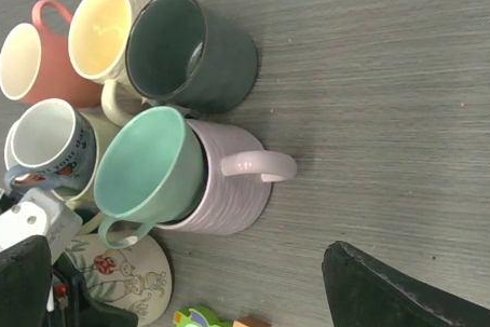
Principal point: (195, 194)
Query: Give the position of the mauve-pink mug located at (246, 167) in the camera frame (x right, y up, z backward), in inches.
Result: (1.5, 0.8, -13.5)
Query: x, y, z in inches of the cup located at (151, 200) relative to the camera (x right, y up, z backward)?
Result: (-1.2, -0.2, -12.9)
